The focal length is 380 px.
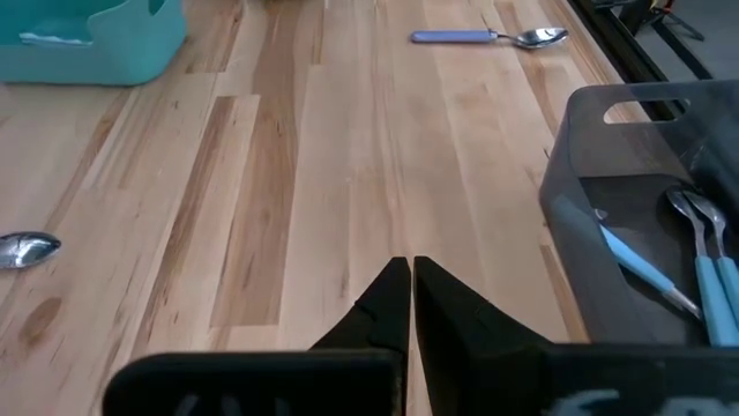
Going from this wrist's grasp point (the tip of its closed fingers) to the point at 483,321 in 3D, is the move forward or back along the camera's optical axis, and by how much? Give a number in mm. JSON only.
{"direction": "back", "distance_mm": 43}

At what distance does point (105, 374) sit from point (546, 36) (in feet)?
1.595

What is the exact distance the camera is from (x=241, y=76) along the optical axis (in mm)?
387

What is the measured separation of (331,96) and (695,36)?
8.130 feet

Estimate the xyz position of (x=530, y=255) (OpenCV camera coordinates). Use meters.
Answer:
(0.109, 0.033, 0.263)

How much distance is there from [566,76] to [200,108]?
0.366m

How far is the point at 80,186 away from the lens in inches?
11.98

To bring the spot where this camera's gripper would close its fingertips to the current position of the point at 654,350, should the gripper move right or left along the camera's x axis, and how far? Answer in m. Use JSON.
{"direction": "right", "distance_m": 0.016}

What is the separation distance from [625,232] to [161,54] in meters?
0.451

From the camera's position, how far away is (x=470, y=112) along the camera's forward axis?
35.0 centimetres

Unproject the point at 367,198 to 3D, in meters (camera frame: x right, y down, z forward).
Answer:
(-0.006, -0.009, 0.294)

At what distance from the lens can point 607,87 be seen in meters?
0.240

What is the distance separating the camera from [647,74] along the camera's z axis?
1.171 feet

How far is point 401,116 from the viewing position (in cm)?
34.9

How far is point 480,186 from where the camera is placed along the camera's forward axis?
29.9 cm

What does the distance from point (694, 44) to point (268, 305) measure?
2559 millimetres

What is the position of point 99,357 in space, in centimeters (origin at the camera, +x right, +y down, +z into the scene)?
(-16.8, 9.0, 22.6)

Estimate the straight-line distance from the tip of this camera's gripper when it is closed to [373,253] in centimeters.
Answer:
15.8

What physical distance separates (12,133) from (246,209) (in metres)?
0.252

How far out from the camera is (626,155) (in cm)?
28.3

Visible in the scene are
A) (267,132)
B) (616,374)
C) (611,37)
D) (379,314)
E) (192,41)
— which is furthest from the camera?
(192,41)

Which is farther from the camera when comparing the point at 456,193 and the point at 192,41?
the point at 192,41

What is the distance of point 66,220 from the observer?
285 mm

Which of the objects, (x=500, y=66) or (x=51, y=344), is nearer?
(x=51, y=344)

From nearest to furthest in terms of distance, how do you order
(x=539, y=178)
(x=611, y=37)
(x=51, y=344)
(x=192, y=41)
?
(x=51, y=344) → (x=539, y=178) → (x=611, y=37) → (x=192, y=41)

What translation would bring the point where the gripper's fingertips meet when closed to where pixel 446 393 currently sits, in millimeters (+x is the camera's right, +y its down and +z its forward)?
(3, 17, -38)

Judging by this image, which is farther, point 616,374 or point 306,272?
point 306,272
